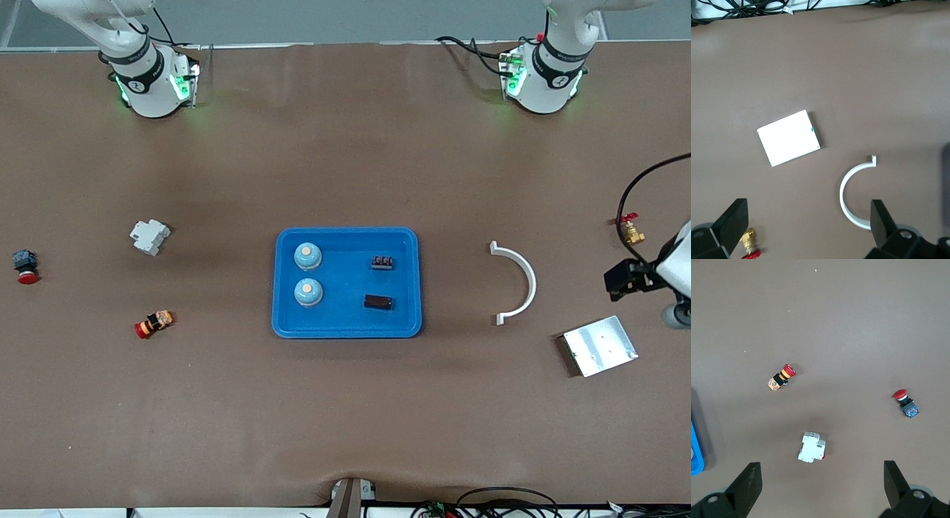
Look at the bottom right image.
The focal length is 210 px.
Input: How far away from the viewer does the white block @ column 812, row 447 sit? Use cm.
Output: Approximately 58.9cm.
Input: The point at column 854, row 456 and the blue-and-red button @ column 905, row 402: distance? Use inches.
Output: 8.7in or so.
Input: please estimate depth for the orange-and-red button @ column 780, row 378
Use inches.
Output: It's about 22.7in away.
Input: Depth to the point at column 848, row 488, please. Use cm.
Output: It's about 63.9cm away.
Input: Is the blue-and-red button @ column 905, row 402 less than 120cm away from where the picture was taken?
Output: Yep
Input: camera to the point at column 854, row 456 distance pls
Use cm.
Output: About 62.2cm from the camera.
